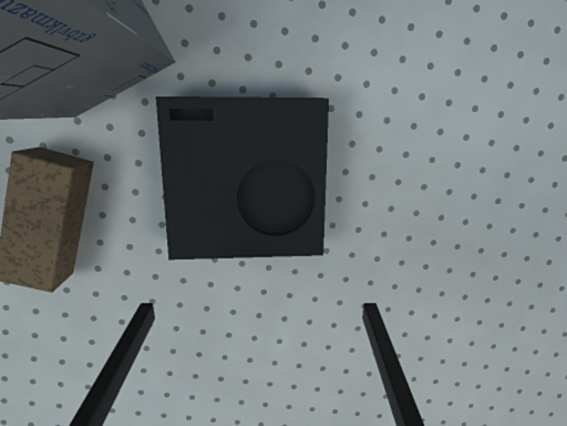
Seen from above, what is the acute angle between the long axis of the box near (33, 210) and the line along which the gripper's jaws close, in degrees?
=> approx. 73°
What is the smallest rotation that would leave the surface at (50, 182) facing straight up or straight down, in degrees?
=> approx. 0°
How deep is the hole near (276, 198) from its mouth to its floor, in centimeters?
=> approx. 0.6 centimetres
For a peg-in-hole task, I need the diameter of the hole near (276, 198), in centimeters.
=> approx. 4.4 centimetres
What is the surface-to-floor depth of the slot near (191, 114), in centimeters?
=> approx. 0.7 centimetres
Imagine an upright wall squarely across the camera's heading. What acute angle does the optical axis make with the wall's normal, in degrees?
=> approx. 74°
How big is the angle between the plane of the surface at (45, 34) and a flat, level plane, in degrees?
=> approx. 90°
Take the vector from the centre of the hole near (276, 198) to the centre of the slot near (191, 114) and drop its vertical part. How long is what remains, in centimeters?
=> approx. 6.3 centimetres
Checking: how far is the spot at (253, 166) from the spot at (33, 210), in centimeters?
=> approx. 11.6 centimetres
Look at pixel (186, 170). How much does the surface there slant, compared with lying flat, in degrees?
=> approx. 0°
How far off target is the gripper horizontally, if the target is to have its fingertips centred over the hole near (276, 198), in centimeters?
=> approx. 4.1 centimetres
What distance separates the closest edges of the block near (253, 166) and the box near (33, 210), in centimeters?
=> approx. 4.3 centimetres
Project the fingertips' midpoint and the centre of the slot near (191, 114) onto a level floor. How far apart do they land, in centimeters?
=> approx. 9.0 centimetres
